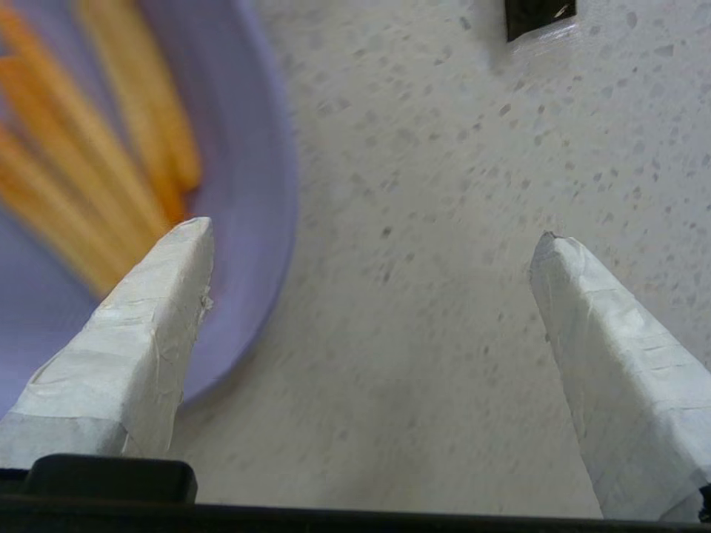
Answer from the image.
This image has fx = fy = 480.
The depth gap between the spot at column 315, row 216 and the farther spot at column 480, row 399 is 40 millimeters.
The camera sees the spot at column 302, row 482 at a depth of 229 millimeters.
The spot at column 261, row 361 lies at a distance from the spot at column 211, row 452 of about 60 millimeters.
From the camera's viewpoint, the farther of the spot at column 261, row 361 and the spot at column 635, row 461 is the spot at column 261, row 361.
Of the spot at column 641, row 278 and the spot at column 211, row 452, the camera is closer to the spot at column 641, row 278.
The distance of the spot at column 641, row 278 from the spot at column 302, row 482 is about 172 millimeters.
